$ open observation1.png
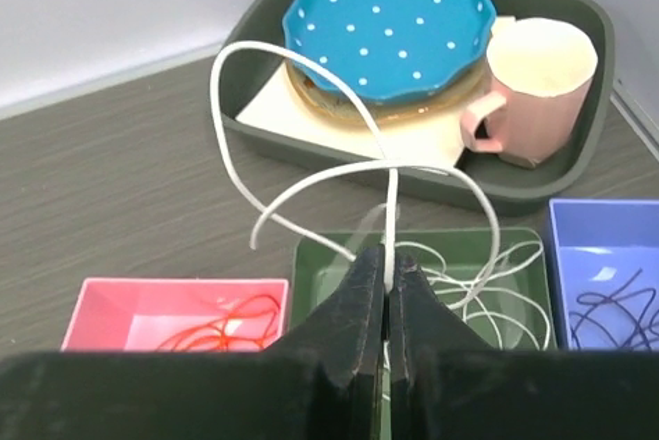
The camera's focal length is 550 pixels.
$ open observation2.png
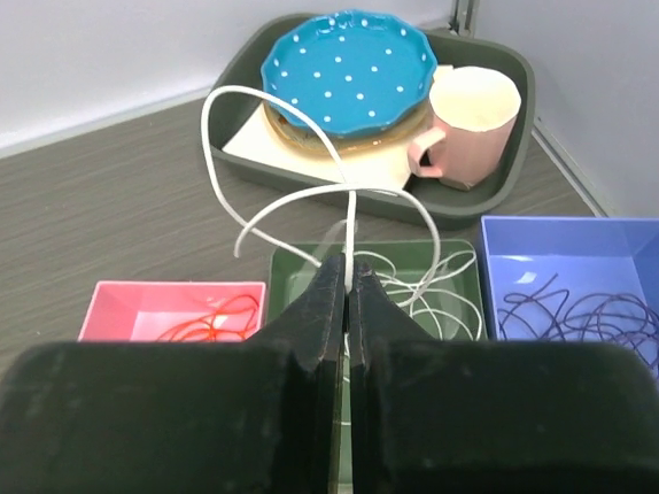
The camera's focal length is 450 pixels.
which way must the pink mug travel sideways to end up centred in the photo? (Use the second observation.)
Left.
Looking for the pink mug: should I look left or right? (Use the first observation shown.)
Right.
